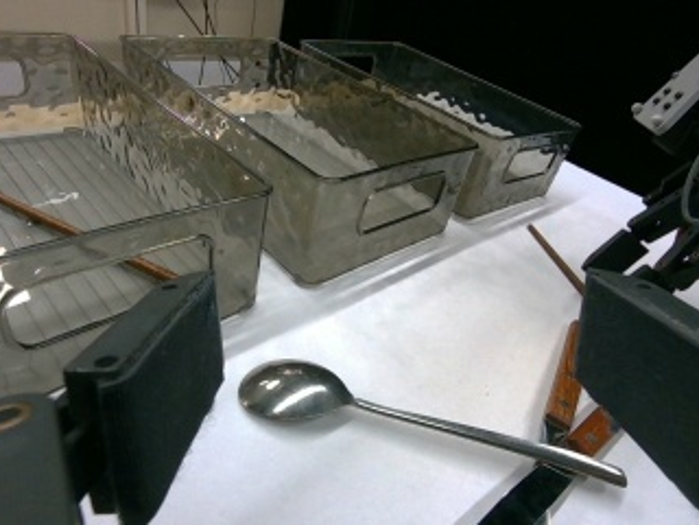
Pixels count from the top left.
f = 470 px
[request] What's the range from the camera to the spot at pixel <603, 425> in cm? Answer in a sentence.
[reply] The distance from the camera to the spot at pixel <603, 425> is 23.3 centimetres.
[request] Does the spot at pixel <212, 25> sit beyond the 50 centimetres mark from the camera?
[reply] Yes.
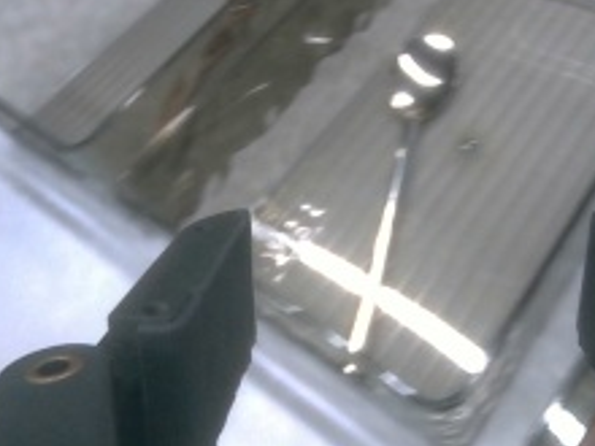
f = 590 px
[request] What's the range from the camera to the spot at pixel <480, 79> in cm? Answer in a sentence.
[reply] The distance from the camera to the spot at pixel <480, 79> is 30.7 centimetres.
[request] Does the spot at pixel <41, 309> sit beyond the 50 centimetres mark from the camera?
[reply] No.
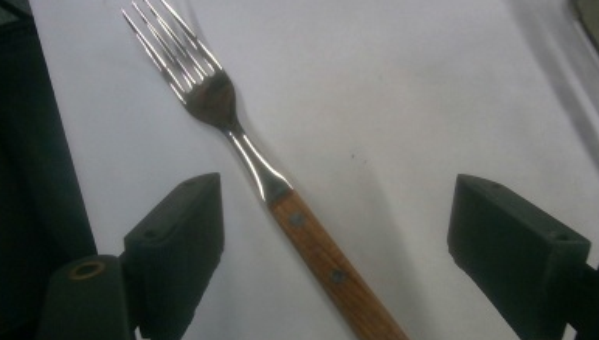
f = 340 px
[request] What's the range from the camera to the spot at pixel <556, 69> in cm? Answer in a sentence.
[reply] The distance from the camera to the spot at pixel <556, 69> is 14.6 centimetres.
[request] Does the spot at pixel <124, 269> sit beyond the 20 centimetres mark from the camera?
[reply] No.
